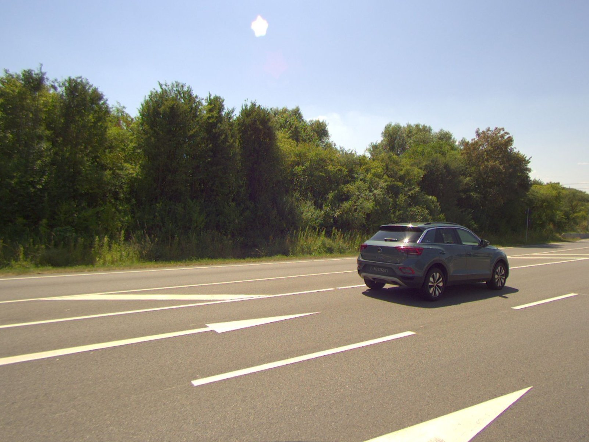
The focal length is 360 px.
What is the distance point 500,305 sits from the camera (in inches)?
264

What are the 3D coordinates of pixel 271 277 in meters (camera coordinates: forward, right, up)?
(9.82, -0.64, -1.46)

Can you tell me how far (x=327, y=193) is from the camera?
2245 centimetres

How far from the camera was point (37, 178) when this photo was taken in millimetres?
13860

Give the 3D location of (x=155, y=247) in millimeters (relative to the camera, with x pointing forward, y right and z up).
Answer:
(14984, -5713, -1059)

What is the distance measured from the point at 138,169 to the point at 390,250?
523 inches

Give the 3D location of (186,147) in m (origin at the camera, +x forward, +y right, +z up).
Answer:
(17.04, -5.07, 3.33)

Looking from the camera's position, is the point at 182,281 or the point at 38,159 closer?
the point at 182,281

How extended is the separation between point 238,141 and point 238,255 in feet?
21.6

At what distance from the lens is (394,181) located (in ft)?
88.6

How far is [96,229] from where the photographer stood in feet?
48.7

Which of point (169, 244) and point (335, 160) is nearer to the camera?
point (169, 244)

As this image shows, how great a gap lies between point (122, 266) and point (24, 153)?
6.47 m

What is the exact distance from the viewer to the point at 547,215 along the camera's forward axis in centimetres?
5191

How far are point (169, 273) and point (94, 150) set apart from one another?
8745 mm

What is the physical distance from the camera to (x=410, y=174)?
30.4 m

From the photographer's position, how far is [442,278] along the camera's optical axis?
24.6 ft

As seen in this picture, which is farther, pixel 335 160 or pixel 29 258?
pixel 335 160

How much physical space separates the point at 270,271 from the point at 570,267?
10.8 m

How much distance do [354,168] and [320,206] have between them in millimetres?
5686

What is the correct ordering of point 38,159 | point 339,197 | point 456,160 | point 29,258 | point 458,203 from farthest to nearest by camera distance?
point 458,203 → point 456,160 → point 339,197 → point 38,159 → point 29,258

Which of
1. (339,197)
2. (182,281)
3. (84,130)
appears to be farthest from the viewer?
(339,197)

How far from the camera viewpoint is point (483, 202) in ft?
112
